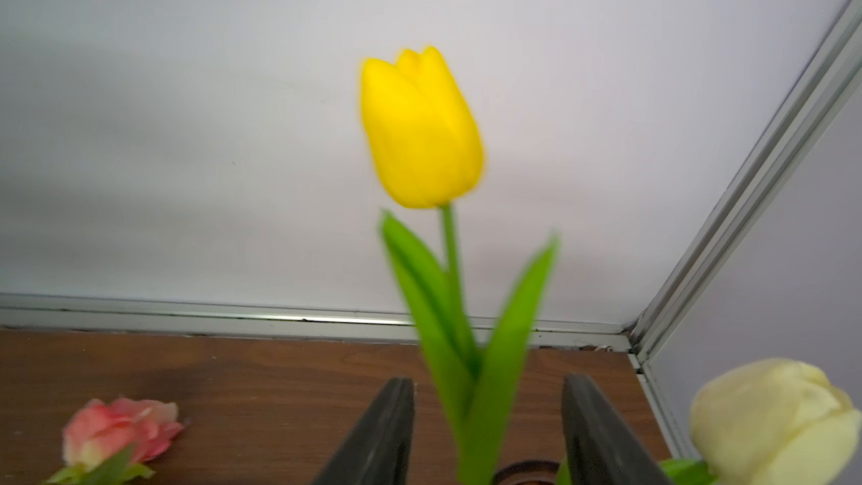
### How far would my fingertips travel in a straight line to get to the yellow tulip @ (775,426)?
approx. 89mm

